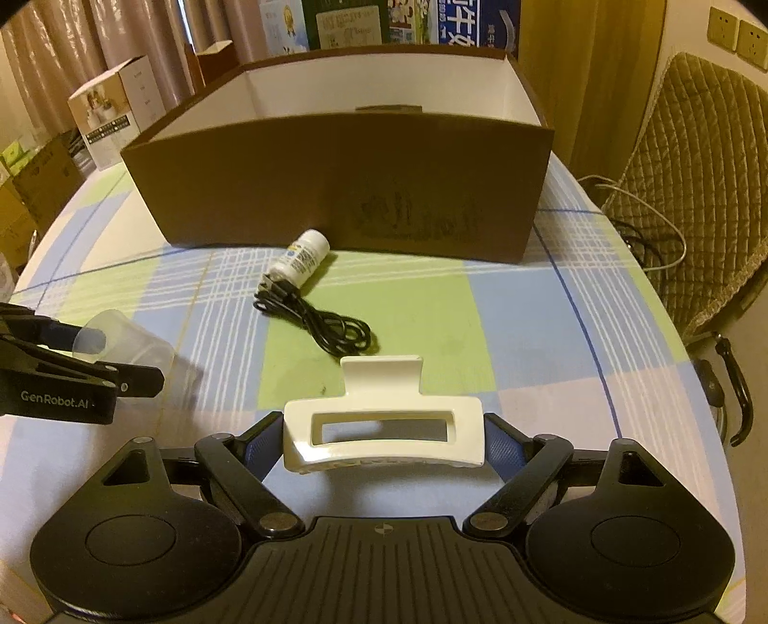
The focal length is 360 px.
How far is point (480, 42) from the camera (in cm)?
37.1
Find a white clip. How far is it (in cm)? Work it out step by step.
Position in the image: (382, 384)
Edge pixels: (284, 416), (482, 409)
Span in the image = sqrt((482 - 284)^2 + (416 - 409)^2) = 198 px
Real span ≈ 7.7 cm
Depth = focal length * real span / span in the image = 360 * 7.7 / 198 = 14.0 cm
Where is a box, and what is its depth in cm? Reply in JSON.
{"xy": [430, 157], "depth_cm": 20.3}
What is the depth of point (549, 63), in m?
0.518
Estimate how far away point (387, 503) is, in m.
0.174
